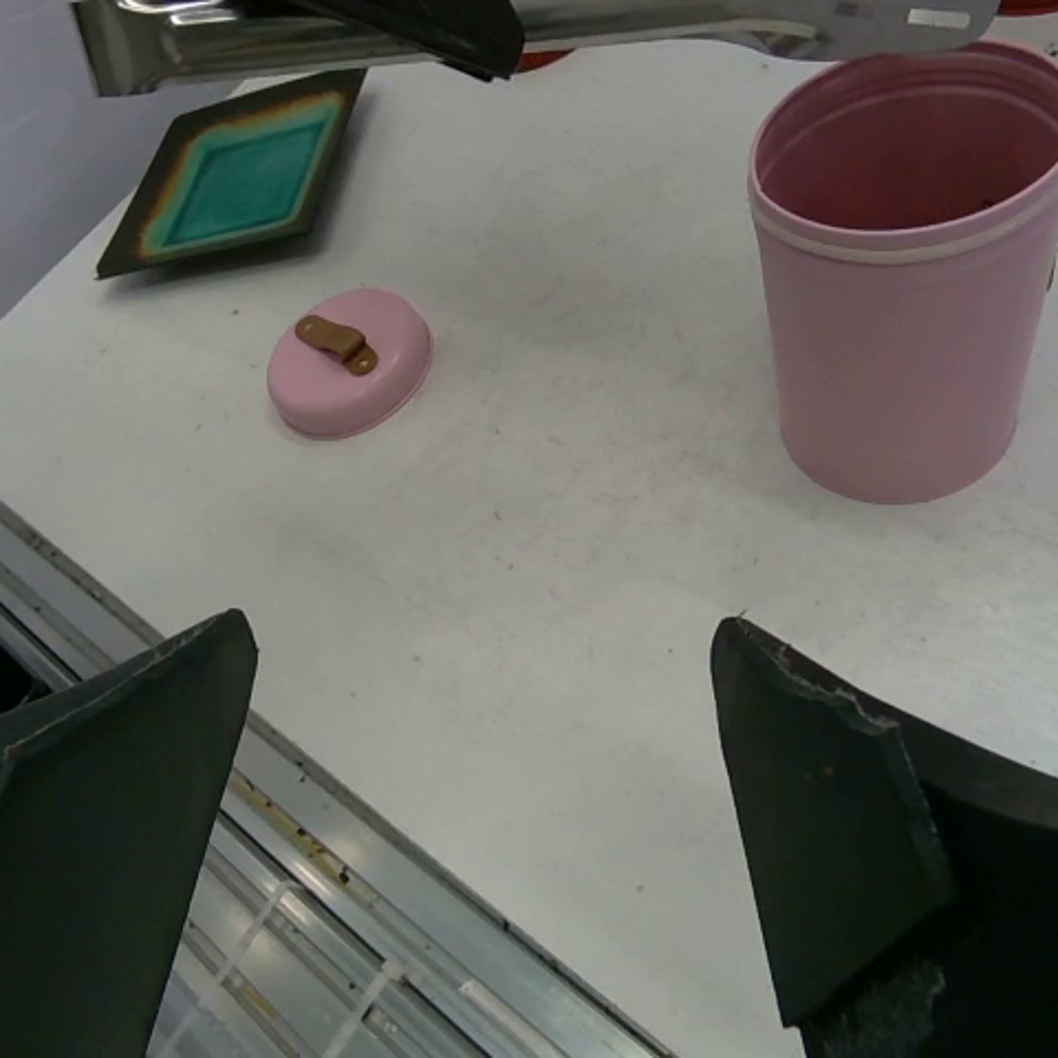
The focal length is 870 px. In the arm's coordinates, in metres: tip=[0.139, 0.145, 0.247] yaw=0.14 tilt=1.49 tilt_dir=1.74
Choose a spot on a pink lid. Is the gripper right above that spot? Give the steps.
Pink lid: at (336, 380)
Where the gripper would land: (698, 905)
Gap right in the picture ≈ -0.180 m
Gap up in the picture ≈ 0.303 m
Picture right, in the arm's axes = (cos(yaw), sin(yaw)) = (cos(0.14), sin(0.14)) = (0.990, 0.140)
Picture up, in the arm's axes = (-sin(yaw), cos(yaw)) = (-0.140, 0.990)
Move = gap right * picture right + gap up * picture up = -0.180 * (0.990, 0.140) + 0.303 * (-0.140, 0.990) = (-0.221, 0.275) m
New position = tip + move = (0.139, 0.145) + (-0.221, 0.275) = (-0.082, 0.420) m
Length of the move = sqrt((-0.221)^2 + 0.275^2) = 0.353 m
Lined up (within 0.02 m)? 0.353 >= 0.02, so no
